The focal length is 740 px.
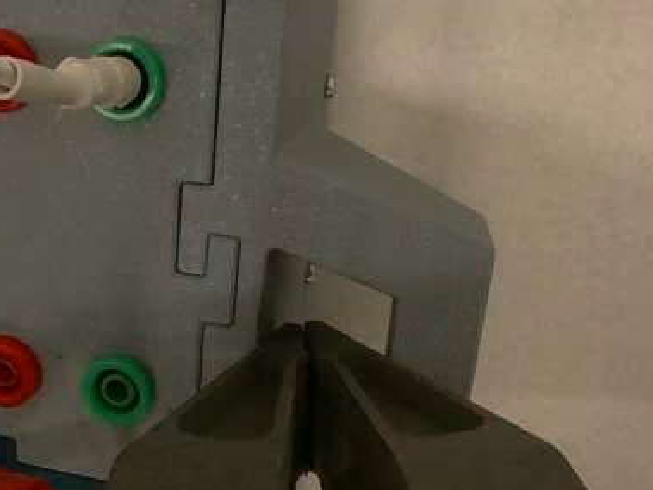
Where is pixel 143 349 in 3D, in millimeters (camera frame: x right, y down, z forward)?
(-33, 19, 131)

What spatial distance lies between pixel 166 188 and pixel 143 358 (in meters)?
0.032

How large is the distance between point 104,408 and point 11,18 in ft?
0.231

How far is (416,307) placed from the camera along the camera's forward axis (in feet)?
0.402

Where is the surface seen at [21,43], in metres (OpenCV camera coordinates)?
(-0.050, -0.033, 0.115)

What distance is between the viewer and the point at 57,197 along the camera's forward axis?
0.124 m

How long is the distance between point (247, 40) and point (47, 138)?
1.53 inches

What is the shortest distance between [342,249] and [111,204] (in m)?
0.040

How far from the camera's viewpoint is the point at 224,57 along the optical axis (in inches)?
4.48

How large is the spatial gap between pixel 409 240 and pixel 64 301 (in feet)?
0.205

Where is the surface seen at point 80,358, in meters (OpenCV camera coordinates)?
(-0.046, 0.021, 0.133)

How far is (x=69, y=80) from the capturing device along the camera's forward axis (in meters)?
0.100

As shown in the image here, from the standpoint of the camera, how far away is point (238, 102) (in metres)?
0.116

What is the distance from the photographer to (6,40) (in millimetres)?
114

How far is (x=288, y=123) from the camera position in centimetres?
12.5

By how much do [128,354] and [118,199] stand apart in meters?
0.029

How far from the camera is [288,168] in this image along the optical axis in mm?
119

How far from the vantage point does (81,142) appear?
0.396 ft
